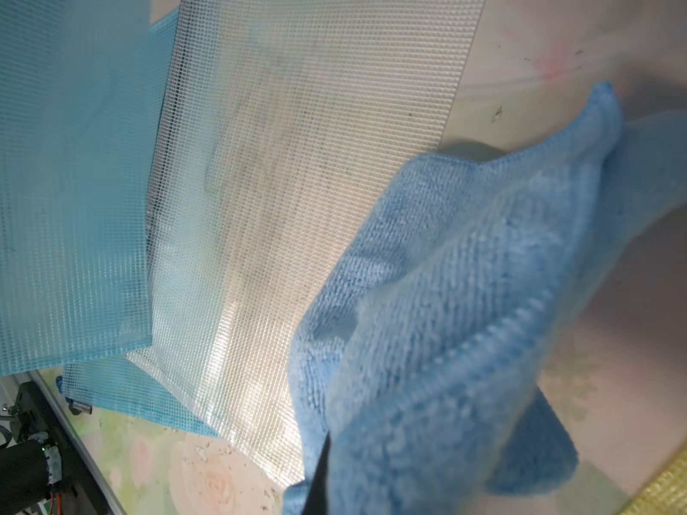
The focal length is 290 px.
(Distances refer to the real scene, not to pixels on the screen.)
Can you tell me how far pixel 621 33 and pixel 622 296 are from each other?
0.114 m

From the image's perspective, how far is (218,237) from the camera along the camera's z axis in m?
0.229

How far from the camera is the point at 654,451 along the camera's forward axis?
124 millimetres

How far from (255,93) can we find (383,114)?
0.338ft

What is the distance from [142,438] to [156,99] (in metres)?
0.289

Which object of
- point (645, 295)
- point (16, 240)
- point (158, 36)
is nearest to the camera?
point (645, 295)

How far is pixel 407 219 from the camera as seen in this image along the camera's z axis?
0.514ft

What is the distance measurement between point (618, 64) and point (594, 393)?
0.469ft

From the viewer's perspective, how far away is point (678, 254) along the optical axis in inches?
4.89

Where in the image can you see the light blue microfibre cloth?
(463, 290)

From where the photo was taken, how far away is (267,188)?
212mm

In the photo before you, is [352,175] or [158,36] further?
[158,36]

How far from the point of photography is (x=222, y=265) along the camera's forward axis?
22.7cm

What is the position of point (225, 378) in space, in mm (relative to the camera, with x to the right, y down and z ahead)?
(-92, 89, 224)

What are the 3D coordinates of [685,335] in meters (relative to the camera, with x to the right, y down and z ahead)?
(0.146, 0.031, 0.122)

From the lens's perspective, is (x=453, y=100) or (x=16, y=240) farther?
(x=16, y=240)

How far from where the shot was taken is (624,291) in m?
0.131

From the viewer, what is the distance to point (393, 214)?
0.160 meters
